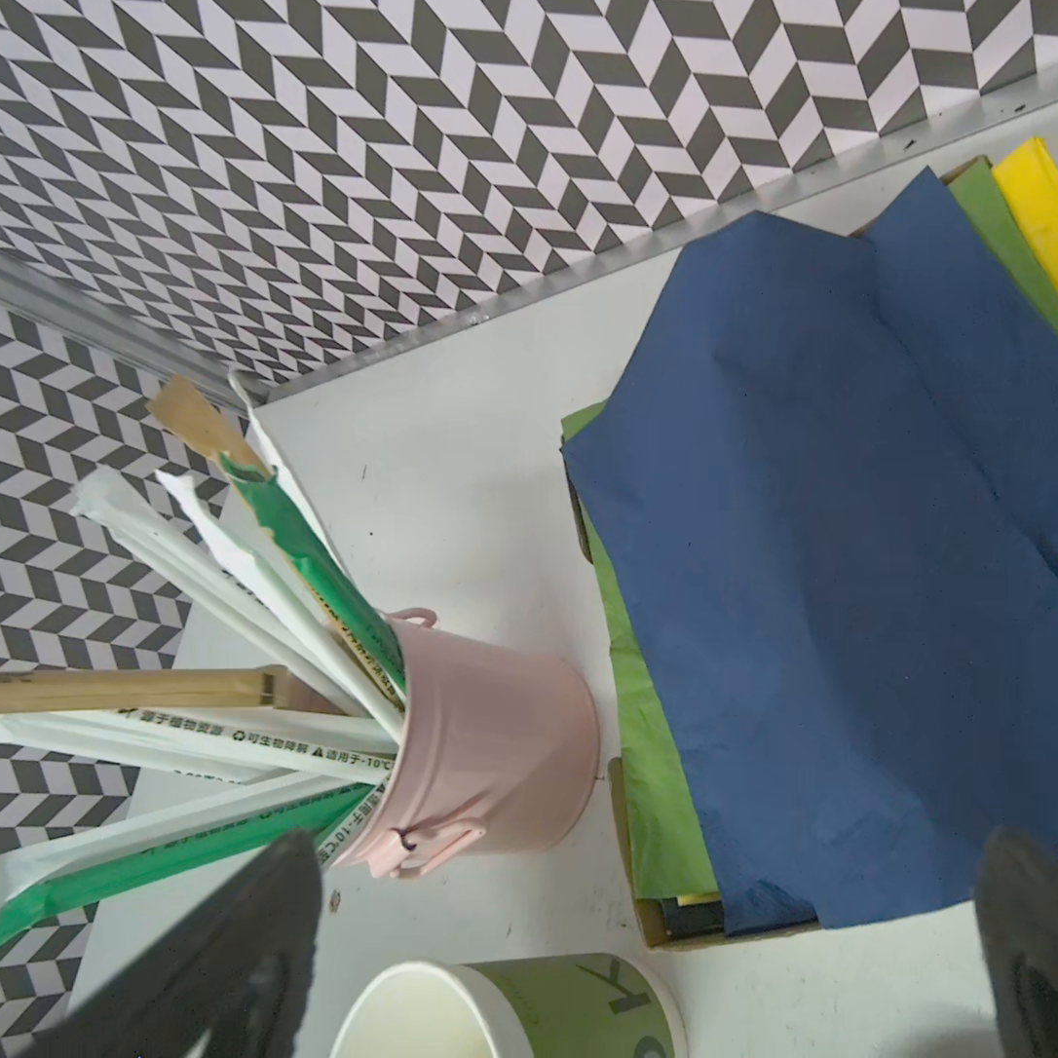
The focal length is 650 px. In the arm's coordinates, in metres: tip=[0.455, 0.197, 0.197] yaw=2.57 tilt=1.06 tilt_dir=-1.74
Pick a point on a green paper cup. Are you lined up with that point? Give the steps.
Green paper cup: at (545, 1006)
Where the gripper would land if lowered vertically: (829, 862)
Gap right in the picture ≈ -0.097 m
Gap up in the picture ≈ -0.039 m
Picture right, in the arm's axes = (cos(yaw), sin(yaw)) = (cos(2.57), sin(2.57)) = (-0.841, 0.541)
Picture up, in the arm's axes = (-sin(yaw), cos(yaw)) = (-0.541, -0.841)
Move = gap right × picture right + gap up × picture up = -0.097 × (-0.841, 0.541) + (-0.039) × (-0.541, -0.841) = (0.103, -0.020) m
Target = tip + move = (0.455, 0.197) + (0.103, -0.020) = (0.558, 0.177) m
Length of the move = √(0.103² + (-0.020)²) = 0.105 m
Lined up (within 0.02 m)? 0.105 ≥ 0.02, so no
